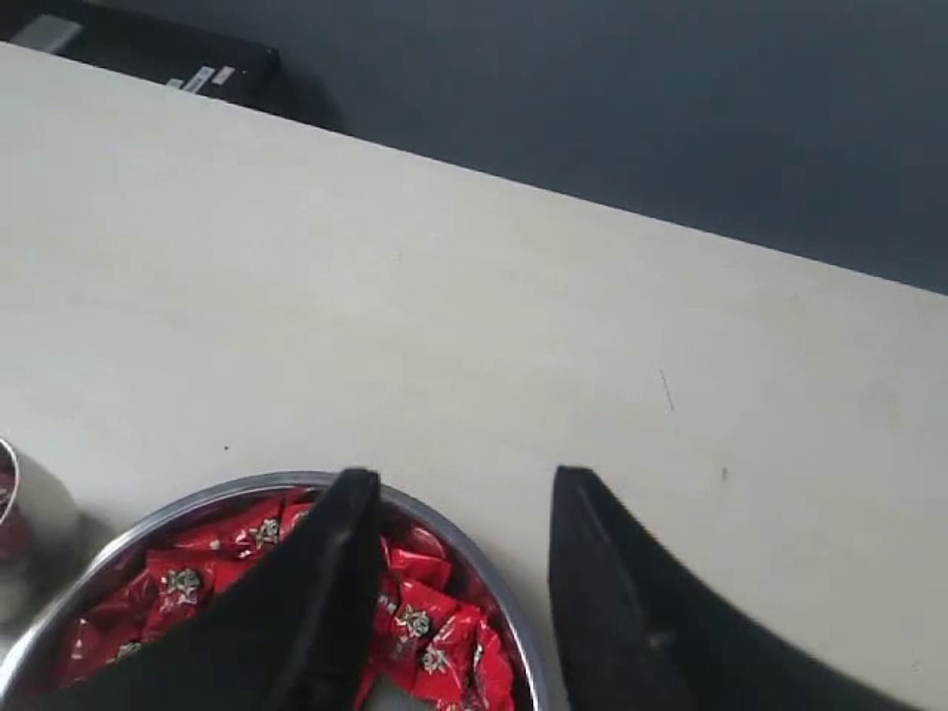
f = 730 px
Question for the scene: gripper goes 8 centimeters ahead in its facing direction — is the bowl at (479, 584) still beyond it? Yep
By how much, and which way, is the red candy at (449, 652) off to the side of the gripper? Tell me briefly. From here, 0.8 centimeters to the left.
How far left/right must the TCP travel to sit in line with the bowl at (479, 584)? Tell me briefly. Close to 0.6 centimeters to the right.
In its own camera frame, must the tool tip rise or drop to point straight at the red candy at (449, 652)? Tell me briefly. The answer is down.
Would a 38 centimeters advance of the TCP along its approach vector fall short of the red candy at (449, 652)? Nope
How much higher or lower than the tool line is the bowl at (479, 584), as seen by the wrist camera? Tell me briefly. Moving 15.4 centimeters down aligns it.
